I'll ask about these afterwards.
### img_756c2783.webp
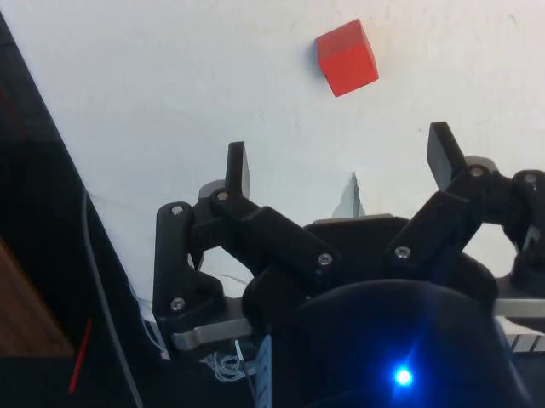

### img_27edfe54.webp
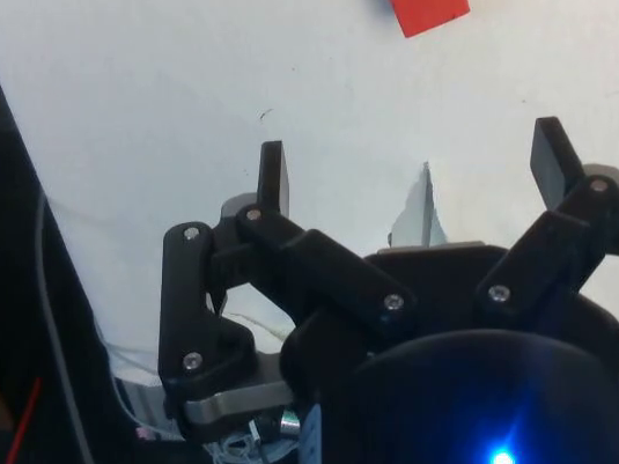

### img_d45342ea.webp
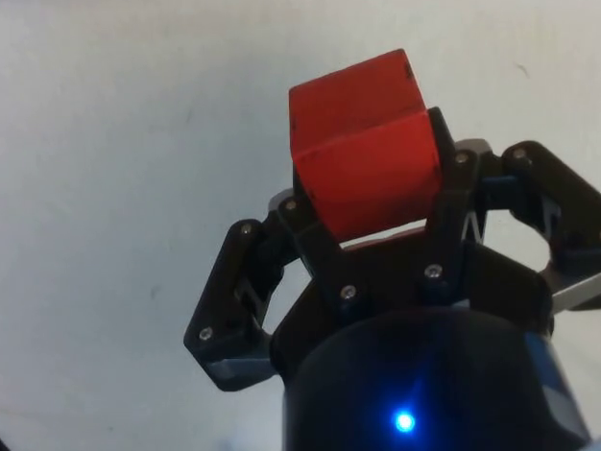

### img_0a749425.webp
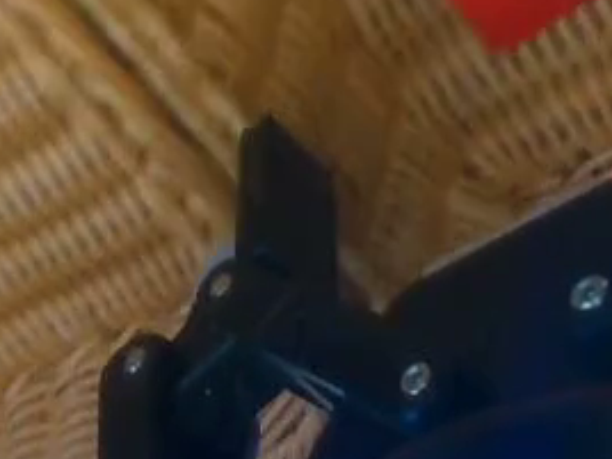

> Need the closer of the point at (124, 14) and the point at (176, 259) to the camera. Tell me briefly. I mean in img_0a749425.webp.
The point at (124, 14).
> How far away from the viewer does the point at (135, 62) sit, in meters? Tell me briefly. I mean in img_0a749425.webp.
Estimated at 0.300 metres.
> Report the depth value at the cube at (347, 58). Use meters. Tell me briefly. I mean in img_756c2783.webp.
The cube at (347, 58) sits about 0.522 metres away.
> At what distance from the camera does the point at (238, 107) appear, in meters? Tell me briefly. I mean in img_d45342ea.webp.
I'd estimate 0.406 metres.
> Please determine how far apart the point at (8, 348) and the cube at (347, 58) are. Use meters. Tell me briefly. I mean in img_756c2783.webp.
It's about 0.985 metres.
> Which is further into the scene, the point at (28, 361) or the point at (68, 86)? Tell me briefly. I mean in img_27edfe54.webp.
It's the point at (28, 361).
